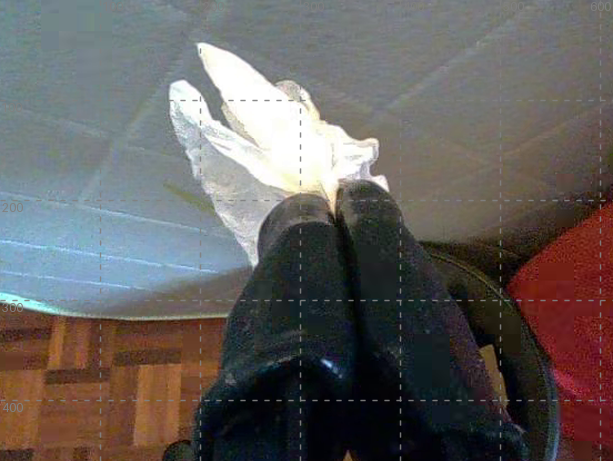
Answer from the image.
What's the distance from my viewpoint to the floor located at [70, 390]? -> 0.778 m.
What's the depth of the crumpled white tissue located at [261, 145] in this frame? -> 0.113 m.
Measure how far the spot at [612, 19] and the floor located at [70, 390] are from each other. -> 0.878 m.
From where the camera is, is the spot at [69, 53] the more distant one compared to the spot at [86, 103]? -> No.
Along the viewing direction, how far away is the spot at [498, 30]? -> 0.184 m.
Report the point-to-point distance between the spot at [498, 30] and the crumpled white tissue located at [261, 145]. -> 0.131 m.
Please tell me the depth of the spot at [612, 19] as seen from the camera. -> 0.183 m.
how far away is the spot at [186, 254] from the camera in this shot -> 0.435 m.
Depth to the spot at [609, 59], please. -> 0.205 m.
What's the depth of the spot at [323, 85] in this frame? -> 0.209 m.
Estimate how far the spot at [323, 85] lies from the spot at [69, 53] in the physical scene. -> 0.105 m.
